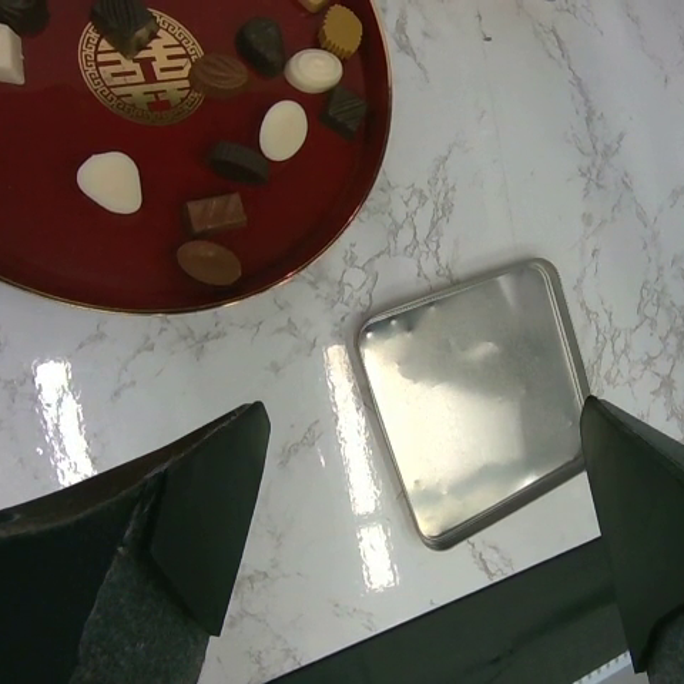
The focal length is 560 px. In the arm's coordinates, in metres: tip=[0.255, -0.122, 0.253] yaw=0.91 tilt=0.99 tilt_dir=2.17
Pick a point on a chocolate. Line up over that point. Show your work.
Chocolate: at (258, 39)
Spot straight below the gripper: (268, 386)
Gap right in the image ≈ -0.013 m
Gap up in the image ≈ 0.219 m
Image right, in the arm's axes = (cos(yaw), sin(yaw)) = (cos(0.91), sin(0.91)) = (0.614, 0.790)
Image up, in the arm's axes = (-sin(yaw), cos(yaw)) = (-0.790, 0.614)
Move = gap right × image right + gap up × image up = -0.013 × (0.614, 0.790) + 0.219 × (-0.790, 0.614) = (-0.181, 0.124) m
Target = tip + move = (0.255, -0.122) + (-0.181, 0.124) = (0.074, 0.002) m
Distance to move = √((-0.181)² + 0.124²) = 0.219 m
Lined up already (within 0.02 m)? 0.219 ≥ 0.02, so no
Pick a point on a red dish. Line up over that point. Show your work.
Red dish: at (34, 234)
Spot straight below the gripper: (268, 386)
Gap right in the image ≈ -0.131 m
Gap up in the image ≈ 0.087 m
Image right, in the arm's axes = (cos(yaw), sin(yaw)) = (cos(0.91), sin(0.91)) = (0.614, 0.790)
Image up, in the arm's axes = (-sin(yaw), cos(yaw)) = (-0.790, 0.614)
Move = gap right × image right + gap up × image up = -0.131 × (0.614, 0.790) + 0.087 × (-0.790, 0.614) = (-0.149, -0.050) m
Target = tip + move = (0.255, -0.122) + (-0.149, -0.050) = (0.106, -0.172) m
Distance to move = √((-0.149)² + (-0.050)²) = 0.157 m
Lined up already (within 0.02 m)? 0.157 ≥ 0.02, so no
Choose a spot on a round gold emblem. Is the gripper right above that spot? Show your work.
Round gold emblem: at (148, 89)
Spot straight below the gripper: (268, 386)
Gap right in the image ≈ -0.075 m
Gap up in the image ≈ 0.181 m
Image right, in the arm's axes = (cos(yaw), sin(yaw)) = (cos(0.91), sin(0.91)) = (0.614, 0.790)
Image up, in the arm's axes = (-sin(yaw), cos(yaw)) = (-0.790, 0.614)
Move = gap right × image right + gap up × image up = -0.075 × (0.614, 0.790) + 0.181 × (-0.790, 0.614) = (-0.189, 0.052) m
Target = tip + move = (0.255, -0.122) + (-0.189, 0.052) = (0.066, -0.070) m
Distance to move = √((-0.189)² + 0.052²) = 0.196 m
Lined up (within 0.02 m)? 0.196 ≥ 0.02, so no
